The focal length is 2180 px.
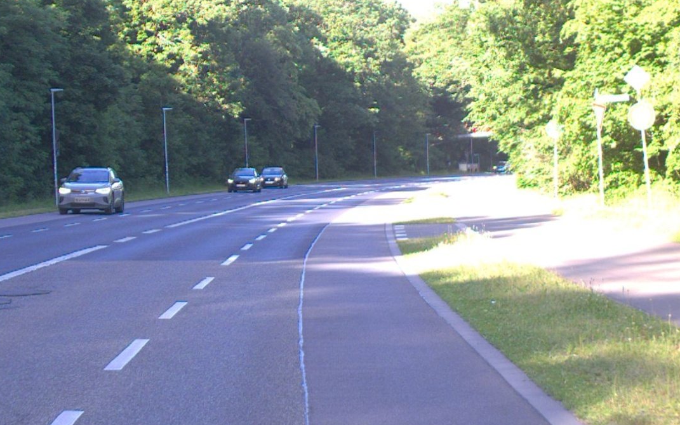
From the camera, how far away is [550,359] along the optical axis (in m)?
18.0

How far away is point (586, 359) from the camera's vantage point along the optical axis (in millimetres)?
17956

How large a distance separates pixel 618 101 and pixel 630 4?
11.2 ft

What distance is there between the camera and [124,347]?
760 inches

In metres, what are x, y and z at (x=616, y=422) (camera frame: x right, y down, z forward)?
(1.72, 1.30, 13.61)

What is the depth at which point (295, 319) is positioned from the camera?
902 inches

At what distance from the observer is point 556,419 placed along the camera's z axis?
14.0 meters

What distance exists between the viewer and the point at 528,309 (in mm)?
24134

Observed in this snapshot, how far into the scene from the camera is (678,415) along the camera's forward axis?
45.1 ft

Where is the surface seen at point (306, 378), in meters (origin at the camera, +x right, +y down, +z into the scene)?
(-0.25, 1.25, 16.53)

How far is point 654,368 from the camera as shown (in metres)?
16.7

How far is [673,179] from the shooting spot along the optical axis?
64.6 metres

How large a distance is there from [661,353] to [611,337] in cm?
165

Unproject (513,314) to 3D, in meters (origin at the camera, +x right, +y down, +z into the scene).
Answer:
(1.84, 1.08, 23.25)
